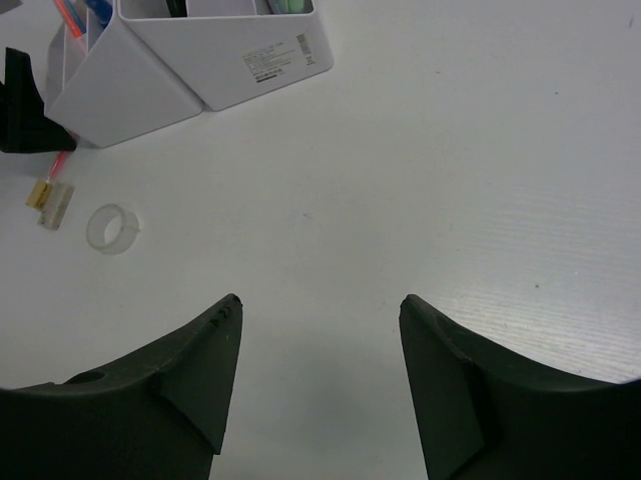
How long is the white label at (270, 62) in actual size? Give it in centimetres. 6.2 cm
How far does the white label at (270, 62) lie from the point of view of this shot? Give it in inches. 14.8 in
